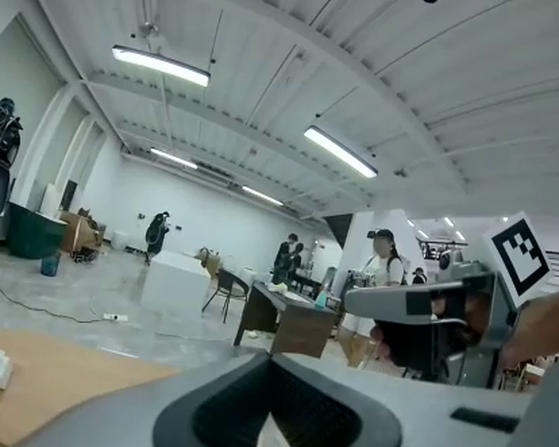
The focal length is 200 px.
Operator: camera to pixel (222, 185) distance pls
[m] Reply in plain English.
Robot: The camera is separated from pixel (222, 185) by 4.95m.
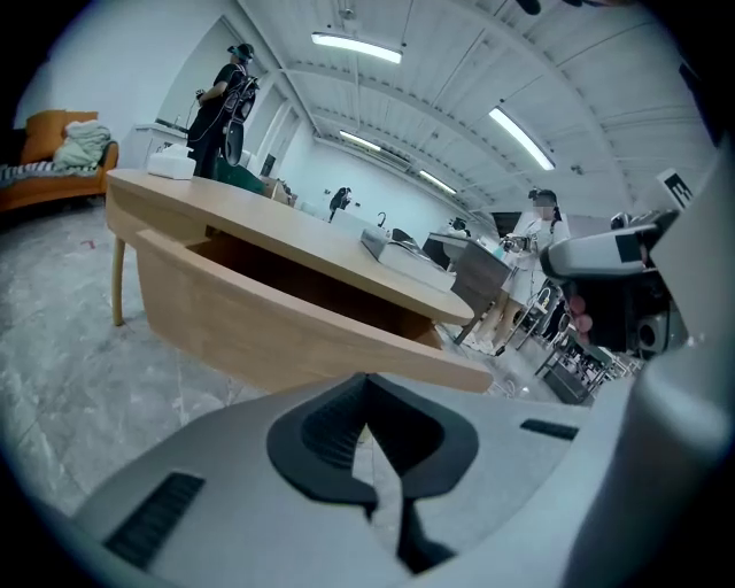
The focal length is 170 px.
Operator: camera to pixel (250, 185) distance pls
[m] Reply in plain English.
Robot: The camera is separated from pixel (250, 185) by 2.29m.
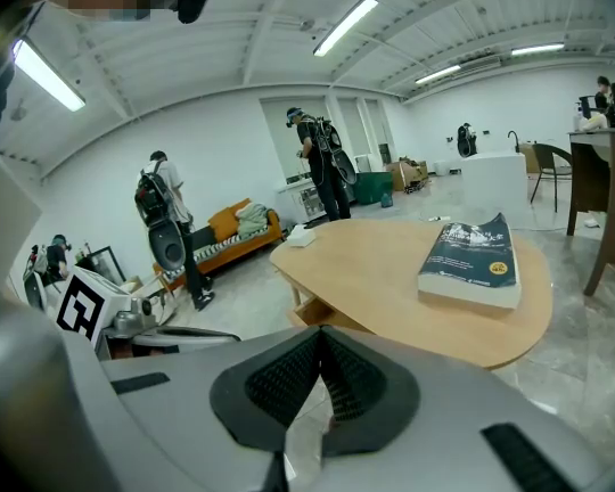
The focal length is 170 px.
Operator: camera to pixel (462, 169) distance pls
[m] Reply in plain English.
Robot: The camera is separated from pixel (462, 169) by 1.38m.
